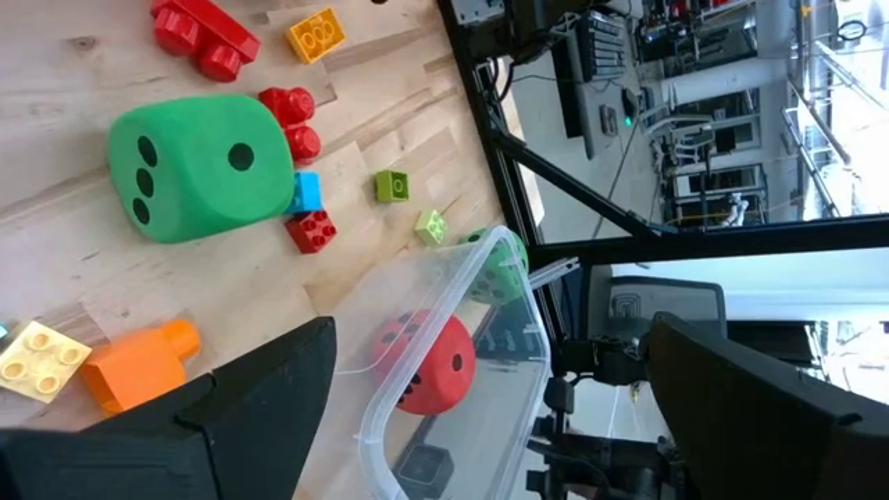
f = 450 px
Can you confirm the blue block at pixel (x=307, y=181) lies to the right of the end effector? (yes/no)
=> no
Need to align with the yellow block at pixel (x=42, y=359): what's my horizontal and vertical correction? Measure in m. Roughly is fine.
=> 0.22 meters to the left, 0.07 meters down
how far is the blue block at pixel (x=307, y=181) in front of gripper along the direction its pointing
Measure in m. Roughly is fine.
=> approx. 0.27 meters
Is the red block at pixel (x=310, y=227) left or right of the robot hand?
=> left
How far is the yellow block at pixel (x=42, y=359) in front of your fingers, counting only the direction they point? Measure in m. Roughly is fine.
=> approx. 0.10 meters
In the direction the gripper is pointing, how far off is the red block at pixel (x=310, y=227)? Measure in m. Roughly is fine.
=> approx. 0.27 meters
